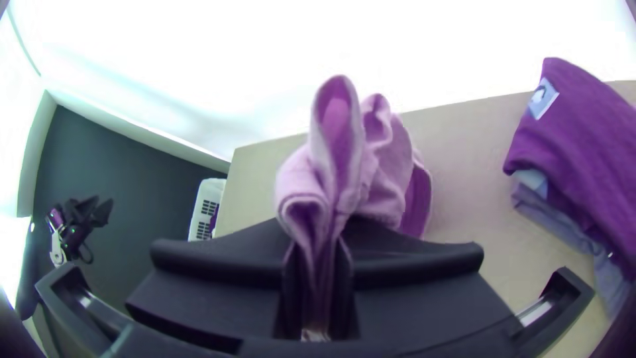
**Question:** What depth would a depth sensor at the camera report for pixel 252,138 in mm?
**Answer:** 792

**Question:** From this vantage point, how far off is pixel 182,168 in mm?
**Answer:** 1533

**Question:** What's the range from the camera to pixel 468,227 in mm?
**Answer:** 238

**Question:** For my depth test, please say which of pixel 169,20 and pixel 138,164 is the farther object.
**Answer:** pixel 138,164

